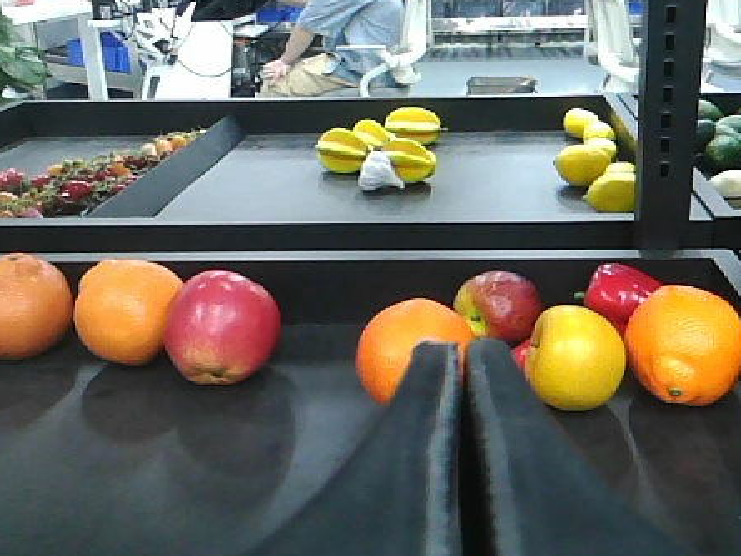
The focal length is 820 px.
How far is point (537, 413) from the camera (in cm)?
9.3
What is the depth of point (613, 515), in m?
0.075
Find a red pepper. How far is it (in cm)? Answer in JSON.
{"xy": [620, 287], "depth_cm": 74.4}
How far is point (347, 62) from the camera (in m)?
3.381
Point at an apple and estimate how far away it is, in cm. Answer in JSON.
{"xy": [223, 320], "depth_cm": 67.8}
